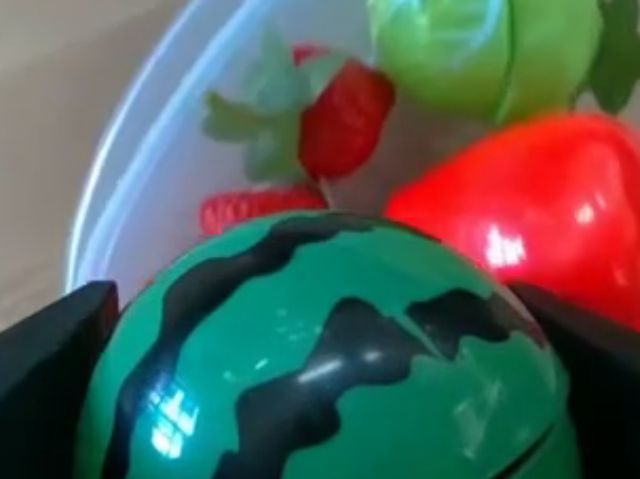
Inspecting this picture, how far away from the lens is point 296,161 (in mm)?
173

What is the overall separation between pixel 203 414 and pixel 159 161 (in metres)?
0.114

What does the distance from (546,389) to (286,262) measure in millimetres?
31

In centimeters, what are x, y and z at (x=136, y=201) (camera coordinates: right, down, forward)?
(-4.7, -1.0, 17.1)

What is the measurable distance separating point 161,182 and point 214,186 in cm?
1.4

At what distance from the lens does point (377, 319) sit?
0.070 meters

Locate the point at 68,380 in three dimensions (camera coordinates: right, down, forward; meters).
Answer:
(-0.030, 0.017, 0.081)

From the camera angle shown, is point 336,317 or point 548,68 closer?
point 336,317

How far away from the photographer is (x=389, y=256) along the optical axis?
77 millimetres

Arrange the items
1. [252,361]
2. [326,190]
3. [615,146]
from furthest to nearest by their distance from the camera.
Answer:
[326,190], [615,146], [252,361]

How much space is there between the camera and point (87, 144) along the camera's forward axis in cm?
17.9

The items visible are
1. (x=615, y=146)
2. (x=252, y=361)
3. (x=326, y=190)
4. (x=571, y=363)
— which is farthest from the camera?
(x=326, y=190)

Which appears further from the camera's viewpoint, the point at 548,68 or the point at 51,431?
the point at 548,68

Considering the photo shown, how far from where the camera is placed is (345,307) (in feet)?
0.232

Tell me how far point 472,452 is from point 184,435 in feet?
0.091

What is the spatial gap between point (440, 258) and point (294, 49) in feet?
0.364

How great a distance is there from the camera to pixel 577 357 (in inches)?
3.51

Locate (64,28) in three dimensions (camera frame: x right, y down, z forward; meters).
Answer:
(-0.069, -0.057, 0.175)

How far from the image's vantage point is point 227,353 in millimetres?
68

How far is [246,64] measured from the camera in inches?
6.85

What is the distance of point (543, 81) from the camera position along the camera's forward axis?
0.150 meters

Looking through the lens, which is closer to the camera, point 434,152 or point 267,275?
point 267,275

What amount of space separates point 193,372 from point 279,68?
119 millimetres
